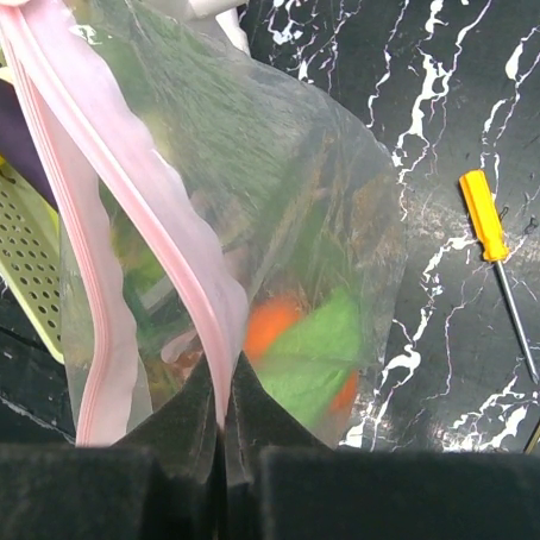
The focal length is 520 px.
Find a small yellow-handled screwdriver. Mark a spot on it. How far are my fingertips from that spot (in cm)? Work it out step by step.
Where the fingertips would meet: at (201, 352), depth ≈ 14.9 cm
Small yellow-handled screwdriver: at (478, 196), depth ≈ 37.8 cm
Forward = object depth - fingertip depth = 37.8 - 14.9 = 22.9 cm
Right of the fingertips ≈ 19.2 cm
Down from the fingertips ≈ -8.7 cm
Total distance = √(forward² + right² + down²) = √(22.9² + 19.2² + (-8.7)²) = 31.1 cm
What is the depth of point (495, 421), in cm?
38.9
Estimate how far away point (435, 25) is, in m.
0.40
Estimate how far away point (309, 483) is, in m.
0.04
